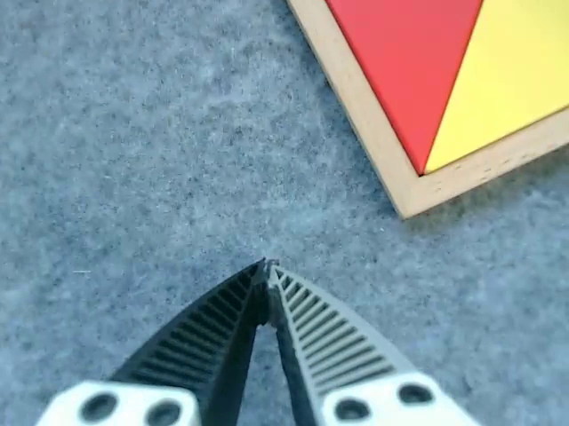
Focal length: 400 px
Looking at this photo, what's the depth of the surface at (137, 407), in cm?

Along the camera's viewing axis, the surface at (137, 407) is 7.1 centimeters out.

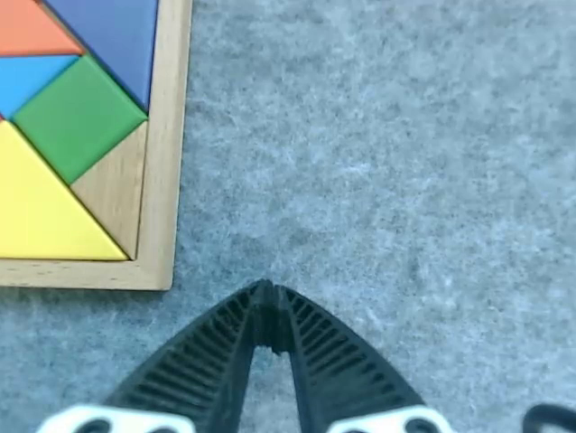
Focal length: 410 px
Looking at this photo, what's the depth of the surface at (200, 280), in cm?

Along the camera's viewing axis, the surface at (200, 280) is 14.1 centimeters out.

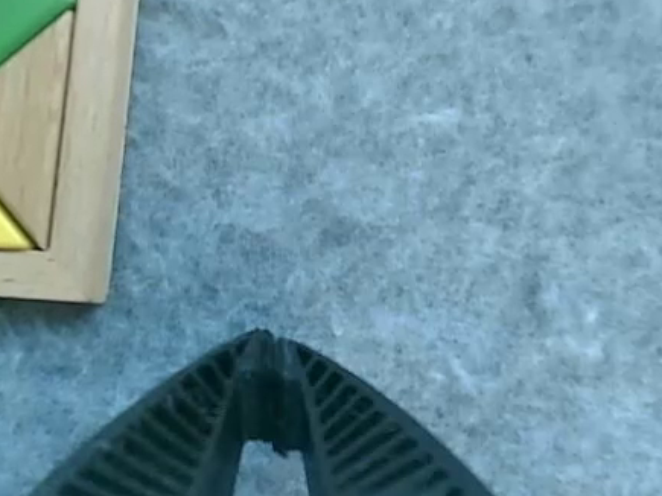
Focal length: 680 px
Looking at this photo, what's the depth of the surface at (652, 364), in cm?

Along the camera's viewing axis, the surface at (652, 364) is 13.4 centimeters out.

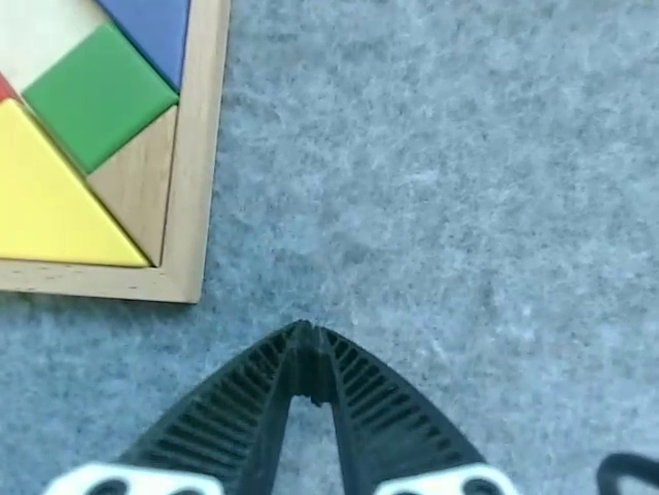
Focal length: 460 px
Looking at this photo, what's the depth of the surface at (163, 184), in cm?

Along the camera's viewing axis, the surface at (163, 184) is 13.5 centimeters out.

